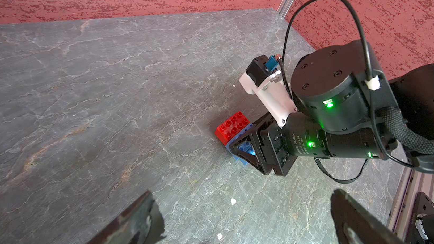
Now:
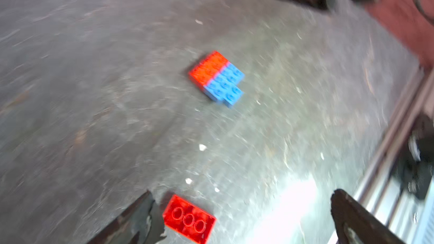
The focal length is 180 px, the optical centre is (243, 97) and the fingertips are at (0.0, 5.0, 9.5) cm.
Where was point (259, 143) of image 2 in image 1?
[284, 204]
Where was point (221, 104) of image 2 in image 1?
[250, 160]
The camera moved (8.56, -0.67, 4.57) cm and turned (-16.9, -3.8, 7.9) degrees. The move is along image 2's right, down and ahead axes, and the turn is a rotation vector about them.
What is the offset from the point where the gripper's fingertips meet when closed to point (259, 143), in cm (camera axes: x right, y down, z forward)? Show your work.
Match in image 1: (284, 204)
Lens distortion: small
With the camera's turn undone = (284, 204) rotated by (16.9, 3.8, -7.9) degrees = (301, 136)
Parallax in x = 301 - 259 = 42 px
Pixels from centre = 301 - 243 = 58 px
Depth = (focal length × move right - pixels from centre × move ahead) / parallax = (180 × 8.56 - 58 × 4.57) / 42 = (1540.8 - 265.06) / 42 = 1275.74 / 42 = 30.4 cm
Right of the camera ≈ 2.7 cm
Down from the camera ≈ 7.3 cm
From the fingertips = (right, down, depth) - fingertips = (2.7, 7.3, 30.4) - (0.0, 5.0, 9.5) = (2.7, 2.3, 20.9) cm
Would closing now pinch that exact spot? no
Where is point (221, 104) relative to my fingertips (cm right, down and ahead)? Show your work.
Match in image 1: (250, 160)
Lens distortion: small
With the camera's turn undone = (250, 160) rotated by (16.9, 3.8, -7.9) degrees = (266, 103)
Parallax in x = 266 - 221 = 45 px
Pixels from centre = 266 - 243 = 23 px
Depth = (focal length × move right - pixels from centre × move ahead) / parallax = (180 × 8.56 - 23 × 4.57) / 45 = (1540.8 - 105.11) / 45 = 1435.69 / 45 = 31.9 cm
Right of the camera ≈ -4.0 cm
Down from the camera ≈ 1.1 cm
From the fingertips = (right, down, depth) - fingertips = (-4.0, 1.1, 31.9) - (0.0, 5.0, 9.5) = (-4.0, -3.9, 22.4) cm
Would closing now pinch that exact spot? no
